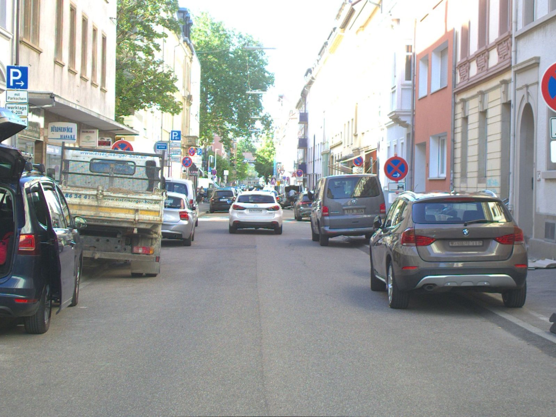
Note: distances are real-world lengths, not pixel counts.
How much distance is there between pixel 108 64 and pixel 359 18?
32.0 meters

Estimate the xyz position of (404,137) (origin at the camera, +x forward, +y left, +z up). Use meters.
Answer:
(50.05, -5.32, 2.98)

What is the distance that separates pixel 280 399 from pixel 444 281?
6635mm

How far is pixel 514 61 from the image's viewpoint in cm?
2798

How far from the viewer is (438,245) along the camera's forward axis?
14993 millimetres

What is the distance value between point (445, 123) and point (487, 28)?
669cm

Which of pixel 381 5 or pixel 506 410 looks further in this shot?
pixel 381 5

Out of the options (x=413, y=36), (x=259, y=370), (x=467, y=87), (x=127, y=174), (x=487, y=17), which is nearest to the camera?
(x=259, y=370)

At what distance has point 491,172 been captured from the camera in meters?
31.3

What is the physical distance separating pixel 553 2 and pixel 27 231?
15751 millimetres

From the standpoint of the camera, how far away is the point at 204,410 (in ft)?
26.8

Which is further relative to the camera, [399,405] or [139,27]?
[139,27]

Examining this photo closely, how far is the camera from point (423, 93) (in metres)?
43.1

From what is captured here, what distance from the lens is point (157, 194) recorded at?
75.8ft

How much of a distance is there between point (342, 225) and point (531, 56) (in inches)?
321

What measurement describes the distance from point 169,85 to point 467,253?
149ft

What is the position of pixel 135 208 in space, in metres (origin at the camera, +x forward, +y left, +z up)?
(19.16, 2.30, 0.00)

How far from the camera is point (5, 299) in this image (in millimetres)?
11678

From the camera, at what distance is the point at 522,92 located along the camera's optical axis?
2727 centimetres

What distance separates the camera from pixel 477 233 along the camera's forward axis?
15.0m

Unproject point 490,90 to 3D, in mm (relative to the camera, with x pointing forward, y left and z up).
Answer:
(31018, -5530, 3057)

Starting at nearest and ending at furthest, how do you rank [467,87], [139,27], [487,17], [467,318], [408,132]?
[467,318]
[487,17]
[467,87]
[408,132]
[139,27]

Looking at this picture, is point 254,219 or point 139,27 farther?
point 139,27
